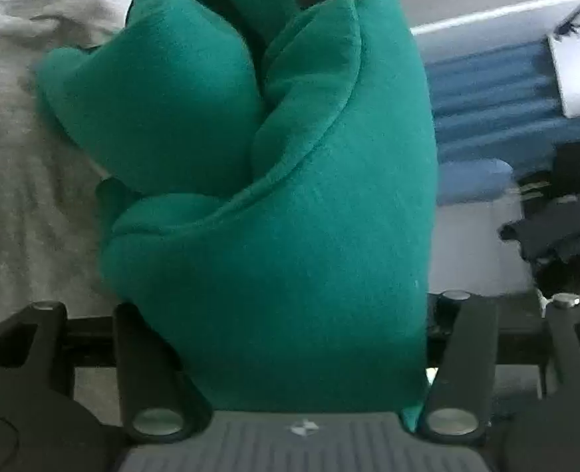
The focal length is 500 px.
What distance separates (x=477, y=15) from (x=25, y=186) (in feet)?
4.510

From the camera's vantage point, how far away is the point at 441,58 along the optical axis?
190.6 centimetres

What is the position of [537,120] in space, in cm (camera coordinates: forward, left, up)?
(198.5, -110.5, 48.4)

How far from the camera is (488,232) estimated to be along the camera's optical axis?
224.9cm

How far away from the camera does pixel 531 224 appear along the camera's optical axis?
4.346 feet

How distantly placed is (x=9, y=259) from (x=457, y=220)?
2295 mm

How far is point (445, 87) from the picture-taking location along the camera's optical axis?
2092 mm

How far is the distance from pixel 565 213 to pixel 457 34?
2.196 feet

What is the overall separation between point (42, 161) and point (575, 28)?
2257mm

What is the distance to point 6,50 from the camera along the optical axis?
18.1 cm

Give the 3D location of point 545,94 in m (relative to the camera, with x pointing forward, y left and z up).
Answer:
(1.968, -1.153, 0.603)

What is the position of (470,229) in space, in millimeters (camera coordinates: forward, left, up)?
(2273, -857, 16)

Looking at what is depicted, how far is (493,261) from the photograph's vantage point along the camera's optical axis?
226.9 centimetres

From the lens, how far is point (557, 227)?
129.4 cm

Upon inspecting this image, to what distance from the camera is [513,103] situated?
2022mm

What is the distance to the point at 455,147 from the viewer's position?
2.085m
